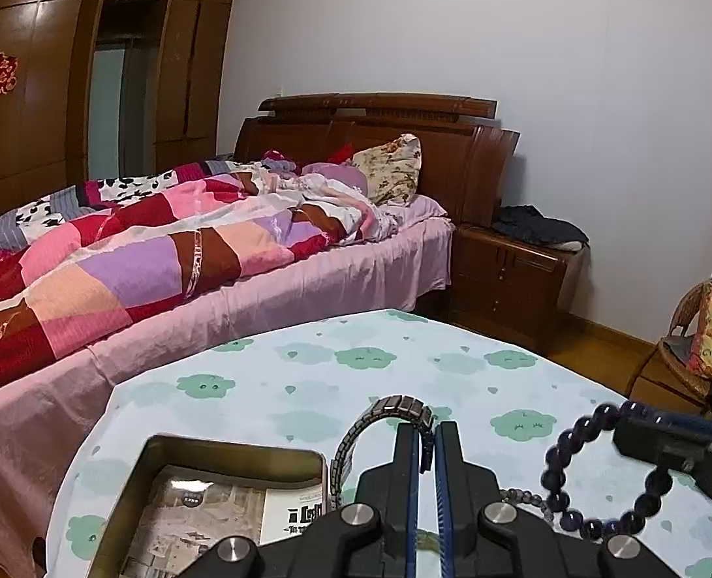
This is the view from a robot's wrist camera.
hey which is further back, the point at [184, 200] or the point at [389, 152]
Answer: point at [389, 152]
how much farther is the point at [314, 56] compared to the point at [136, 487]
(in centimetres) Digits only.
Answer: 225
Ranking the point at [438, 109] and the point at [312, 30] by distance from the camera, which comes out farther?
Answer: point at [312, 30]
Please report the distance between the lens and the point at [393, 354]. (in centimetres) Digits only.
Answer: 49
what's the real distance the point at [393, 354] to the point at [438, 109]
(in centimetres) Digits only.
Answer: 176
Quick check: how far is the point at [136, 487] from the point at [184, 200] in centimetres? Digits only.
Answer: 118
